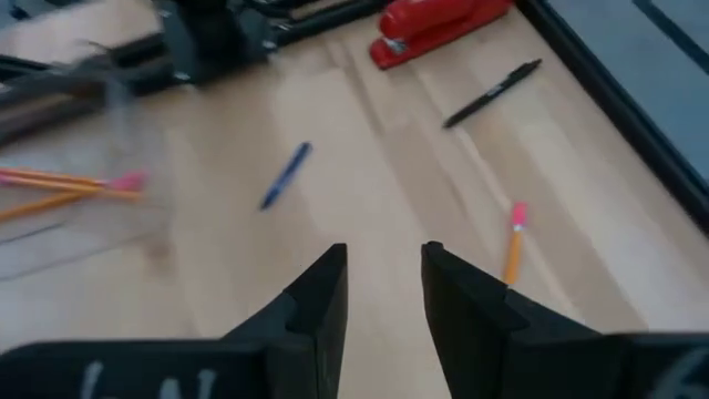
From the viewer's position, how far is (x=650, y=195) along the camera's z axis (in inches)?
13.93

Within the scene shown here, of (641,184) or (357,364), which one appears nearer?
(357,364)

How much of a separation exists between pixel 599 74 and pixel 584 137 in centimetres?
7.7

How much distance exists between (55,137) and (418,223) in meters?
0.430

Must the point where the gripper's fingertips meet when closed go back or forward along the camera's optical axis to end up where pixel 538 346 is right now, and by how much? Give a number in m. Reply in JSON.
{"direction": "back", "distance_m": 0.057}

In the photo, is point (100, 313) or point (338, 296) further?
point (100, 313)

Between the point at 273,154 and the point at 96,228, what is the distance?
0.653 feet

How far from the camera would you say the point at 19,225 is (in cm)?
37.8

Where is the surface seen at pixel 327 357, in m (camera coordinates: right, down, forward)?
(-0.005, 0.029, 0.067)

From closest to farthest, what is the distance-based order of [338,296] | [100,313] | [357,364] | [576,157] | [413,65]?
[338,296]
[357,364]
[100,313]
[576,157]
[413,65]

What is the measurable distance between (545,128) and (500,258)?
0.158 m

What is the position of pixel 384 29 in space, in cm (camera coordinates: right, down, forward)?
(3.1, -18.9, 39.7)

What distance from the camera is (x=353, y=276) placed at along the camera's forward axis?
0.342 metres

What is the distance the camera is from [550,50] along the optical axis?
16.72 inches

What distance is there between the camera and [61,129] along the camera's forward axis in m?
0.421

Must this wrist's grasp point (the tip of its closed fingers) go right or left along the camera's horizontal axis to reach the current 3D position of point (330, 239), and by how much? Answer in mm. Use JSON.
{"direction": "left", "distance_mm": 36}

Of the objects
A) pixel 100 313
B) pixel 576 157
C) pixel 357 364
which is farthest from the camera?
pixel 576 157

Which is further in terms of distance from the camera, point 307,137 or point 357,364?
point 307,137

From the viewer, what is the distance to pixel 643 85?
4.708 feet

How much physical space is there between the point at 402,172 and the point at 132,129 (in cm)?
31.8

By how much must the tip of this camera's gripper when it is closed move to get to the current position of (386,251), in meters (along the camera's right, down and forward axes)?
(0.018, 0.032, 0.241)

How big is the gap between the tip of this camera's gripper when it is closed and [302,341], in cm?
6.1

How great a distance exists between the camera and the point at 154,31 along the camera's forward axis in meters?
0.469

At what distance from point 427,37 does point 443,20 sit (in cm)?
2.5

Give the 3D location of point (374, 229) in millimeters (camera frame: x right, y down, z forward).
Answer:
(18, 31, 358)

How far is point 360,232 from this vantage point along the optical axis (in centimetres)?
35.8

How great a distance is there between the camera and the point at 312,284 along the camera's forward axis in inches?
2.97
